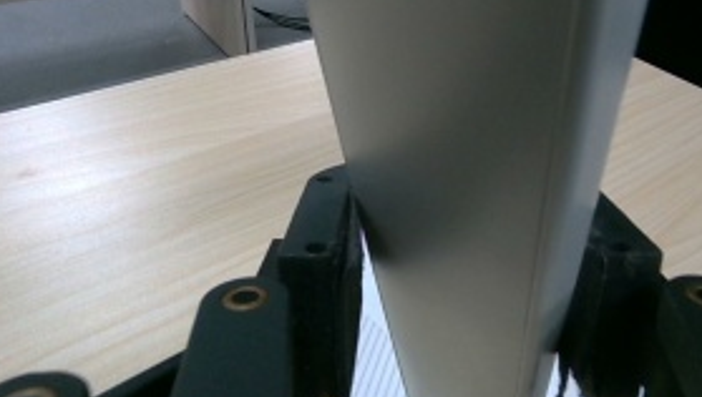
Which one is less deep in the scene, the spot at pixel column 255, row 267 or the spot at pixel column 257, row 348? spot at pixel column 257, row 348
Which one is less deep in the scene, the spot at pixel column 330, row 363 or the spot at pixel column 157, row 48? spot at pixel column 330, row 363
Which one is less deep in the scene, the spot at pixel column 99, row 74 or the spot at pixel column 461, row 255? spot at pixel column 461, row 255
